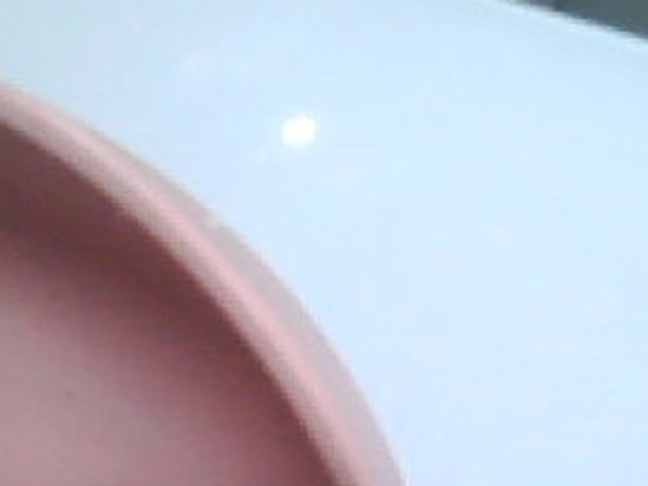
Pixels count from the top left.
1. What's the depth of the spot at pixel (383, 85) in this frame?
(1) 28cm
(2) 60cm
2
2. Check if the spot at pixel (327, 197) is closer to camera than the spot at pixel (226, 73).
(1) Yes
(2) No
1
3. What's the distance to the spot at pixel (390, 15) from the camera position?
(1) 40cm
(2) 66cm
2
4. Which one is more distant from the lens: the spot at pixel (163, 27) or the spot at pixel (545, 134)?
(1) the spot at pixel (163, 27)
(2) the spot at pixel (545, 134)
1
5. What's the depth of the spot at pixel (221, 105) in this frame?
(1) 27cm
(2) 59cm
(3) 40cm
2
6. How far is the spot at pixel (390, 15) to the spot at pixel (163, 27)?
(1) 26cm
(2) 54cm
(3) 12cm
3
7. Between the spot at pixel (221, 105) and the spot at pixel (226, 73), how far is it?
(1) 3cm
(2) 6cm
1
